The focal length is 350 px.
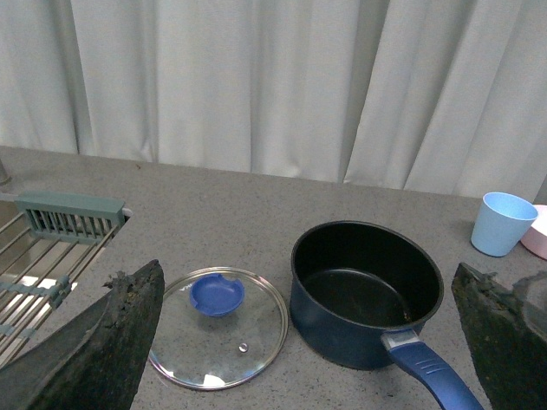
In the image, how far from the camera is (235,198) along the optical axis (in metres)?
0.655

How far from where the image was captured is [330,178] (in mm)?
722

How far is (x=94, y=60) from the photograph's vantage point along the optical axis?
0.641 m

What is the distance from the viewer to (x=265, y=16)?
1.912 feet

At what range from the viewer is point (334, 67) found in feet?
1.944

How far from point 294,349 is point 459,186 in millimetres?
523

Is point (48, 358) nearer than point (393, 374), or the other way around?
point (48, 358)

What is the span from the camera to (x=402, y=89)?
1.986 ft

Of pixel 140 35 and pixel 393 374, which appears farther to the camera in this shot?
pixel 140 35

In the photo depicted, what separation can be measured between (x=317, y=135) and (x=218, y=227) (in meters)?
0.263

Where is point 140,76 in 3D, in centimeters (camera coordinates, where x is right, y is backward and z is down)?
(-25.7, -67.0, -24.8)

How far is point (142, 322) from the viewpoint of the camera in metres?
0.084

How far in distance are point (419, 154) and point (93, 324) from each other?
68.5 centimetres

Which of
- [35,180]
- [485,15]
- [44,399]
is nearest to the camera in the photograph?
[44,399]

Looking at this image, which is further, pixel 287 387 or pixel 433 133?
pixel 433 133

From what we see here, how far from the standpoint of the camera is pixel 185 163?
0.750 metres

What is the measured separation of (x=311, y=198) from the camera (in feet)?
2.205

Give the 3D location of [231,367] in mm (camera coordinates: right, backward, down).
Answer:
(-45, -364, 174)

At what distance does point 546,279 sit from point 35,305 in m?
0.765

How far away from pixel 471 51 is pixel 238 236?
0.476 m

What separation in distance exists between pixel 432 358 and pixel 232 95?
0.534 m

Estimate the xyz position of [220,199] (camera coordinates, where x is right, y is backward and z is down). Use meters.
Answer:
(-0.099, -0.647, -0.010)

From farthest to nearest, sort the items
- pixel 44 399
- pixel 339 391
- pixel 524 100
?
pixel 524 100, pixel 339 391, pixel 44 399
